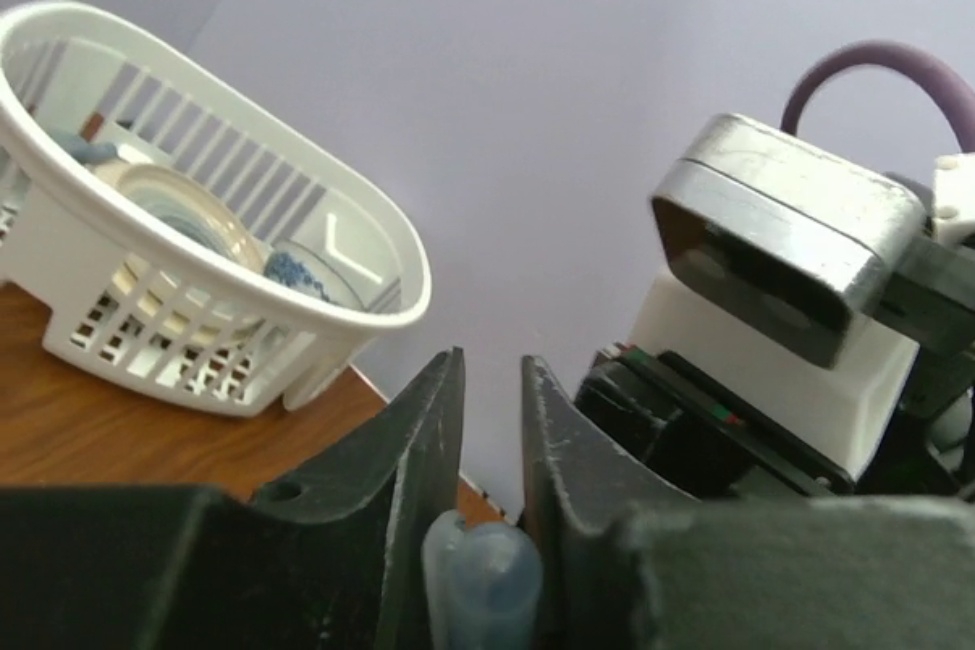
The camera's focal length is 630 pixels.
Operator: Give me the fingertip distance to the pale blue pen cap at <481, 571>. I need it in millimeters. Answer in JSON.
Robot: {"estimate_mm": 75}
